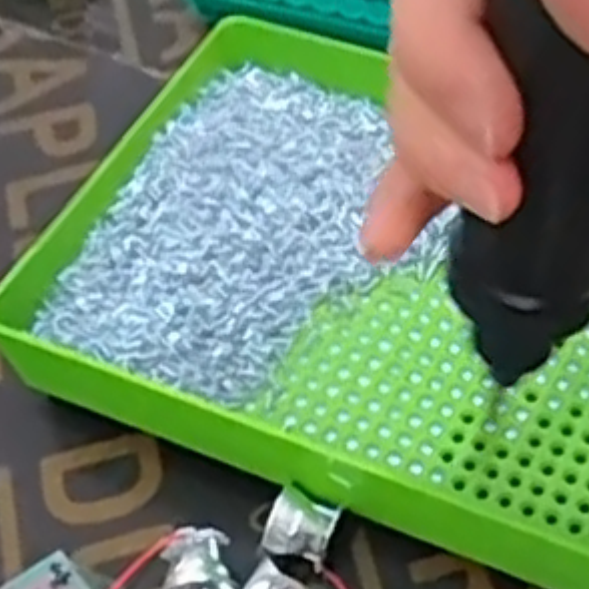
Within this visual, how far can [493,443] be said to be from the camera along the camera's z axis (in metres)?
0.34

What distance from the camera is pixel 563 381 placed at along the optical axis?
349mm

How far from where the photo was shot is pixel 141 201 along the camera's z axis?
40.2 cm

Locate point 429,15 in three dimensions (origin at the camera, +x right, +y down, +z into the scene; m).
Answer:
(0.023, -0.047, 0.211)

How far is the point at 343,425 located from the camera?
0.35 meters

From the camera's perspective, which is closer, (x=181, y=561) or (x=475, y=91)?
(x=475, y=91)

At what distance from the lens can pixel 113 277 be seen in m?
0.39

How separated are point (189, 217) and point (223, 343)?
0.05 metres

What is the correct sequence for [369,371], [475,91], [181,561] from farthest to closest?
1. [369,371]
2. [181,561]
3. [475,91]

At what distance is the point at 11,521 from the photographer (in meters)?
0.37

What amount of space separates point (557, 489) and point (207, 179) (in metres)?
0.15

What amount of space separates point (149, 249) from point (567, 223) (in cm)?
18.0

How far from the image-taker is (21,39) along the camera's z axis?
1.675ft

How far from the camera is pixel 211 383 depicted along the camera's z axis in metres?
0.36

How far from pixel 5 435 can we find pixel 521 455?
0.16 metres

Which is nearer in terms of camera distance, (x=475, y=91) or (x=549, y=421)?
(x=475, y=91)

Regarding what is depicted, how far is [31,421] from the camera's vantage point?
0.39 metres

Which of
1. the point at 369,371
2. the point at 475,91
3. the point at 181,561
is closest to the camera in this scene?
the point at 475,91

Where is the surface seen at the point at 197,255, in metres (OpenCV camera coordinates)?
(-0.030, -0.012, 0.386)

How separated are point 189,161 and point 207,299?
0.06 meters

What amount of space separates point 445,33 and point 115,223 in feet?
0.68

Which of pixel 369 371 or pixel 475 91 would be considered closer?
pixel 475 91

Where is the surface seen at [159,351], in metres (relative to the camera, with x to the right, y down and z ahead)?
(-0.039, 0.017, 0.362)
